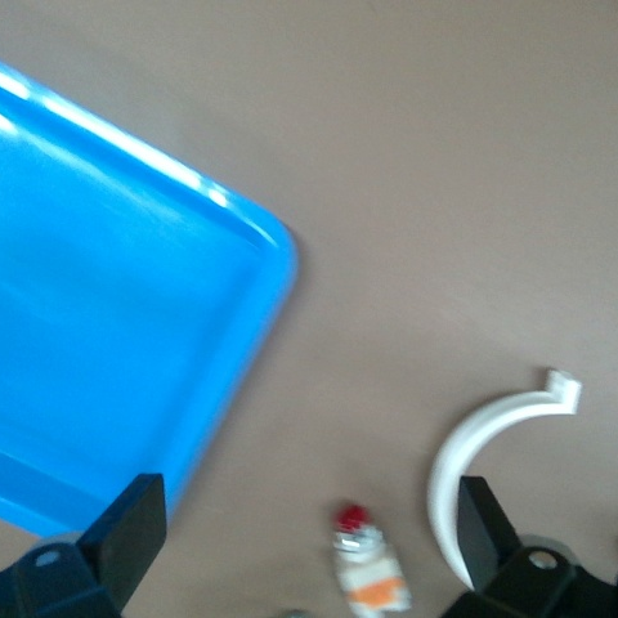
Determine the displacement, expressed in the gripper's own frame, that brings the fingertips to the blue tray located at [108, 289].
15.2 centimeters left, 6.4 centimeters up, 18.7 centimeters forward.
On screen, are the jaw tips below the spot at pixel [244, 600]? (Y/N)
N.
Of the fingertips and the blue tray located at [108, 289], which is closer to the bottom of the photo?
The fingertips.
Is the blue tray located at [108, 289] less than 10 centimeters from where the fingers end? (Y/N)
N.
